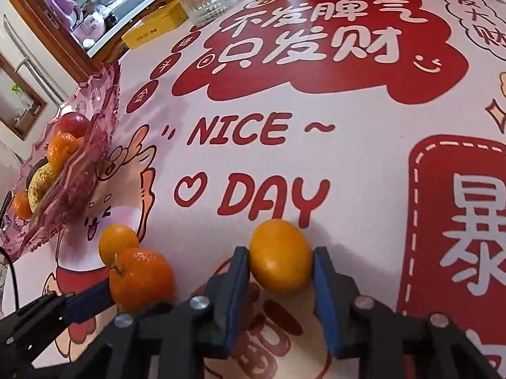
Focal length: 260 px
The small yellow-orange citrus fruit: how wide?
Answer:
around 2.9 centimeters
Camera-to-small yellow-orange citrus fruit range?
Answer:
around 10.8 centimeters
